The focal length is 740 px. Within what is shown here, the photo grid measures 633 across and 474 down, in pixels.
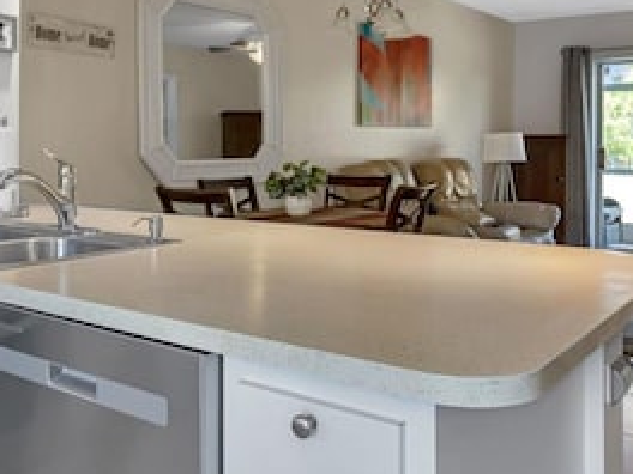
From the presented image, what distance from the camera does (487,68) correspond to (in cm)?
766

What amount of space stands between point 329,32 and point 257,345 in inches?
179

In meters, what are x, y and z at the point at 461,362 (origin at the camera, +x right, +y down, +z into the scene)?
(0.18, 0.15, 0.95)

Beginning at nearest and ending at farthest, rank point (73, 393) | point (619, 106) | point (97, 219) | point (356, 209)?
point (73, 393) < point (97, 219) < point (356, 209) < point (619, 106)

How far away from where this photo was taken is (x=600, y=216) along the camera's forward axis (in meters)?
7.93

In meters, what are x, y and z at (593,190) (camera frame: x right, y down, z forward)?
(2.89, -0.52, 7.87)

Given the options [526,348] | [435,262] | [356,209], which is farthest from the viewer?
[356,209]

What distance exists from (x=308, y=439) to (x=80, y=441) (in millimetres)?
492

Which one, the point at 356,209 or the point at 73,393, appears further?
the point at 356,209

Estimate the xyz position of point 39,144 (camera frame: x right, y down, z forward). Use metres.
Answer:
(-1.29, -0.43, 3.35)

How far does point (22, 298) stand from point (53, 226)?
993mm

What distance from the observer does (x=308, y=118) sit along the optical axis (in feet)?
16.7

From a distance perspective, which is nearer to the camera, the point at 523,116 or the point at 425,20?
the point at 425,20

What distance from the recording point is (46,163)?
11.1ft

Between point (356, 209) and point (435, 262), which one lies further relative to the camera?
point (356, 209)

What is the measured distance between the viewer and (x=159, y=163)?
12.9ft

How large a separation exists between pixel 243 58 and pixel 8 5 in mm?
1995

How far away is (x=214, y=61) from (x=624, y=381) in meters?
3.38

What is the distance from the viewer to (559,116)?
798 cm

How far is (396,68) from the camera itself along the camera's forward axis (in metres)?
6.04

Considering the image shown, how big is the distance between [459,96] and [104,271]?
237 inches

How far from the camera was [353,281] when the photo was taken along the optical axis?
4.84ft

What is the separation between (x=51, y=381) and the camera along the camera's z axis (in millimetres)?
1347
